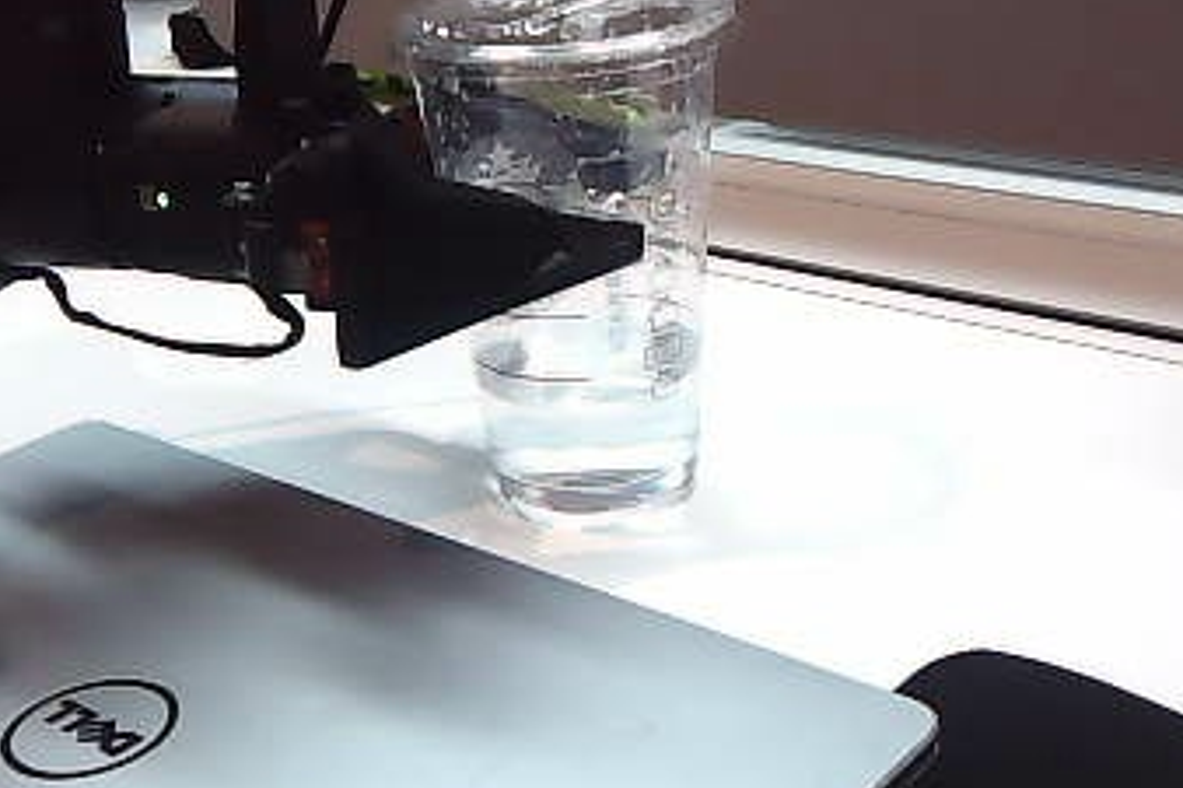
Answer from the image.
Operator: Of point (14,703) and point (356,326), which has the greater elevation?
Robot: Point (356,326).
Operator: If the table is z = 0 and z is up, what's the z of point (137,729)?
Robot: Roughly 0.019 metres.
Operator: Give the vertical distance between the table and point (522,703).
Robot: Roughly 0.020 metres.
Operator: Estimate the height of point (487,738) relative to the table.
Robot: Roughly 0.019 metres.
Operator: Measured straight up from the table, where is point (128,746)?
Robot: Roughly 0.019 metres.
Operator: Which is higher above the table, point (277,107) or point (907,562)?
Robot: Point (277,107).
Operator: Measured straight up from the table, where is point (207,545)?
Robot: Roughly 0.020 metres.
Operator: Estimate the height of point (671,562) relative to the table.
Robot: Roughly 0.000 metres.
